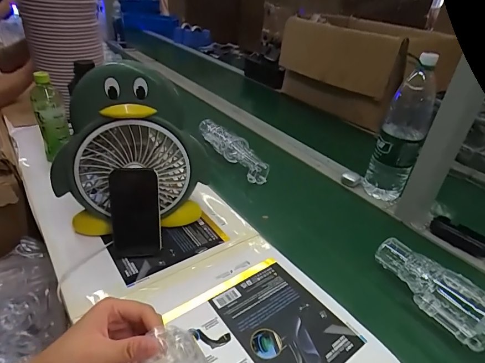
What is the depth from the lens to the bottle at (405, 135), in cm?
70.4
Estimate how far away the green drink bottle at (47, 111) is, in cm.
75.2
